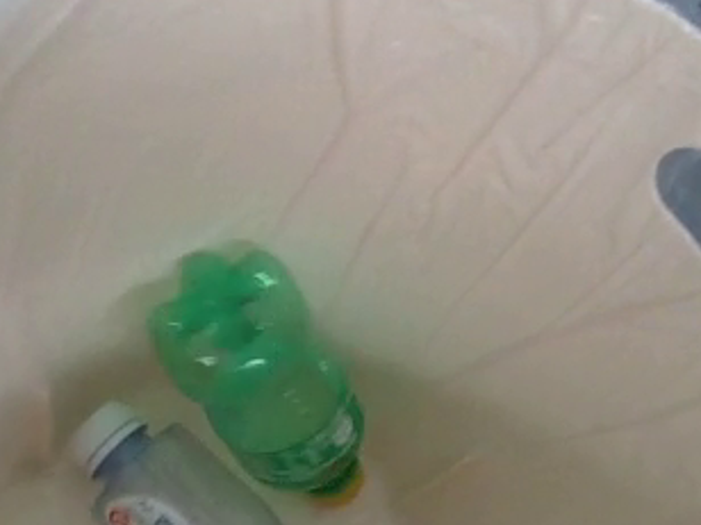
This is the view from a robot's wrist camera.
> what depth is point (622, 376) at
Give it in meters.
Roughly 0.325 m.
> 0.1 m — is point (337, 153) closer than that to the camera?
no
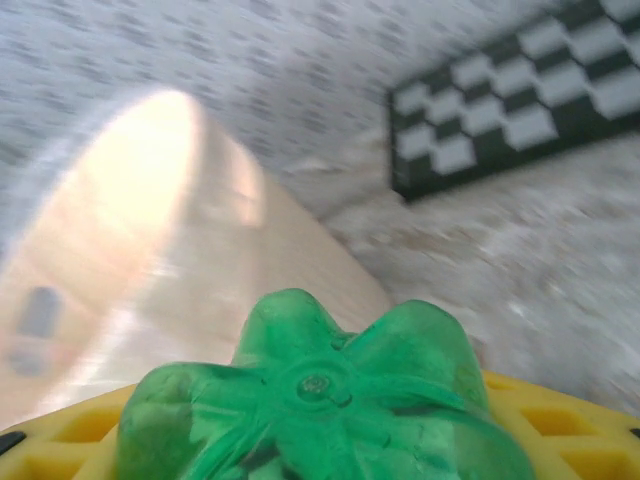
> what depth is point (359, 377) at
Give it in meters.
Roughly 0.070 m.
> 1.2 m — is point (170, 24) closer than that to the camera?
yes
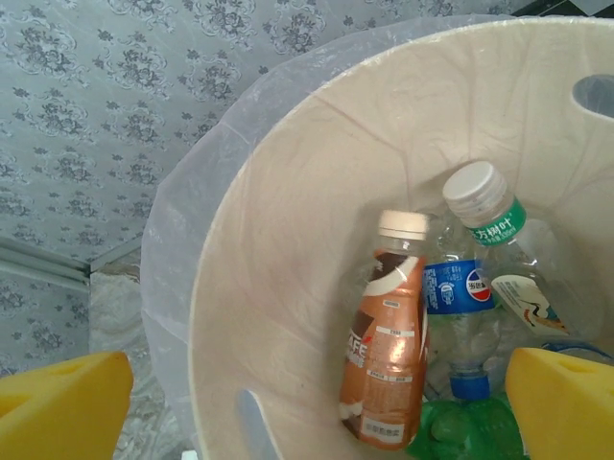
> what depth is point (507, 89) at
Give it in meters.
Roughly 0.212 m.
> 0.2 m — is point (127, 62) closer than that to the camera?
no
